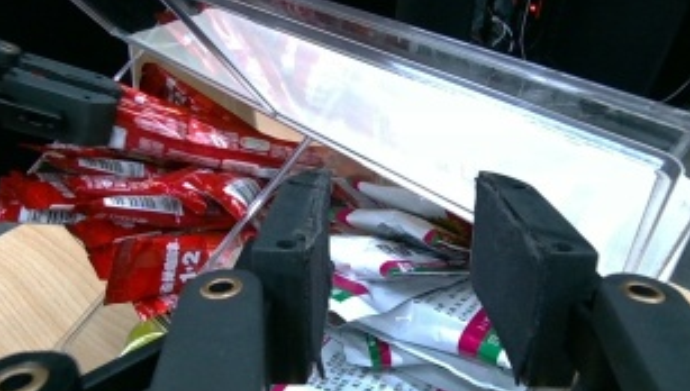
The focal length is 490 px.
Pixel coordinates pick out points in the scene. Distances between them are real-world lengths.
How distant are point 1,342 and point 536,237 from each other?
0.482 meters

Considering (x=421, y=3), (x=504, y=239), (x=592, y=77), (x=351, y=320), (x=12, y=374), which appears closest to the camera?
(x=12, y=374)

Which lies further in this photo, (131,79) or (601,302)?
(131,79)

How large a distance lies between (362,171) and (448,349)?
0.090m

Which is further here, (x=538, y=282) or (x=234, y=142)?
(x=234, y=142)

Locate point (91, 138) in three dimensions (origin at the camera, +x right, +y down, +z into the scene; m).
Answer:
(-0.107, -0.024, 0.210)

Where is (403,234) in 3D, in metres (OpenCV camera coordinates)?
(0.022, 0.015, 0.184)

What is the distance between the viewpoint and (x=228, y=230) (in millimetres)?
206

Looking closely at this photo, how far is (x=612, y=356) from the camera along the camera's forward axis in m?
0.061

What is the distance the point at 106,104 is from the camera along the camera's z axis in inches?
8.11

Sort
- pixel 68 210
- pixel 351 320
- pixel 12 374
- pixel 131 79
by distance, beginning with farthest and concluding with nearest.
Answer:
1. pixel 131 79
2. pixel 68 210
3. pixel 351 320
4. pixel 12 374

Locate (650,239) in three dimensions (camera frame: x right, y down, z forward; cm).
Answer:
(7.8, 1.1, 12.1)

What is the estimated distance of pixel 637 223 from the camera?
127mm

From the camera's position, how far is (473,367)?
155mm

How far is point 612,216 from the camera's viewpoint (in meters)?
0.131

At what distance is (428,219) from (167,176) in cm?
11.1

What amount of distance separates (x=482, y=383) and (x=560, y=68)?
76.53 inches

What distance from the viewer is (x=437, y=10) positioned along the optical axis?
1.406 meters

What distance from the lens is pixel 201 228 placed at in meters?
0.213

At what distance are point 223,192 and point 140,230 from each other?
4.8 cm

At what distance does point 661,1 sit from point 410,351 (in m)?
1.540

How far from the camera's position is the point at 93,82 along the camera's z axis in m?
0.217

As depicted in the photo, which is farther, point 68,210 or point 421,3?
point 421,3
